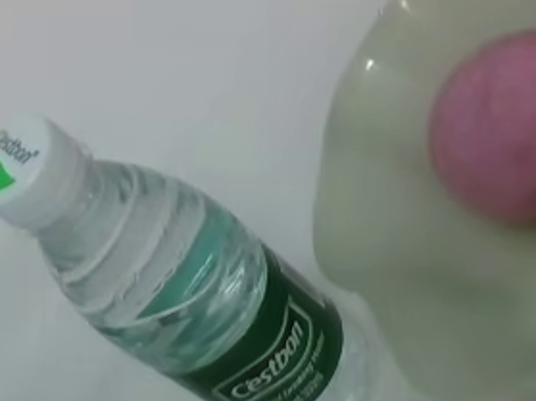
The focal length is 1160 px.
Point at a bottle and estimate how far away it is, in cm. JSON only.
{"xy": [183, 307], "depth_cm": 37.2}
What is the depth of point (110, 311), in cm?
37.2
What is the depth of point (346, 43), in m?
0.528
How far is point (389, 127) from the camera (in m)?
0.436
